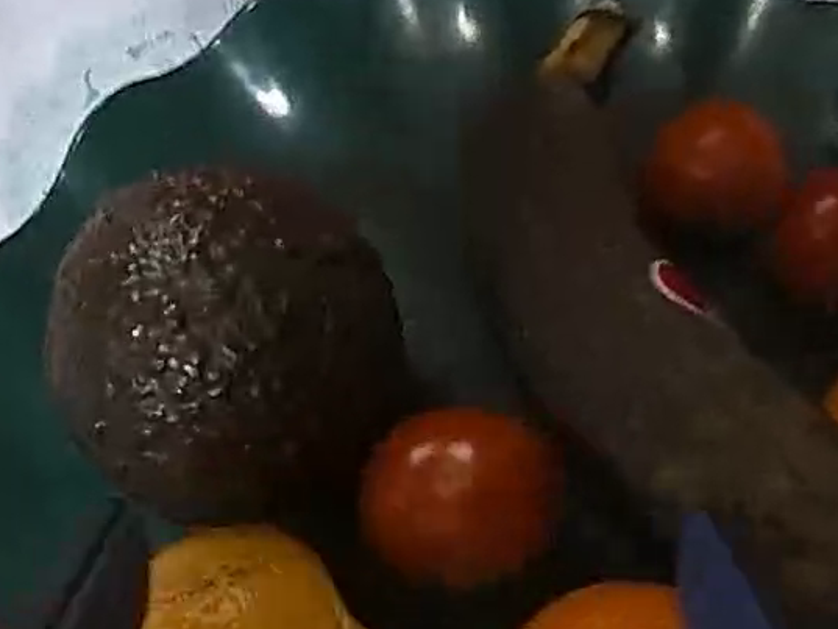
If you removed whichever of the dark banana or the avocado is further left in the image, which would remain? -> The dark banana.
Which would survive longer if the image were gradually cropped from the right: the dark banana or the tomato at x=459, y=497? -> The tomato.
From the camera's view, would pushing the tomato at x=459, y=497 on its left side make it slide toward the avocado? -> No.
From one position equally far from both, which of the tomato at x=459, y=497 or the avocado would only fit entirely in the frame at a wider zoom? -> The avocado.
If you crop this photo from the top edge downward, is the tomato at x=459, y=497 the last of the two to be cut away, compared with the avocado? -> Yes.
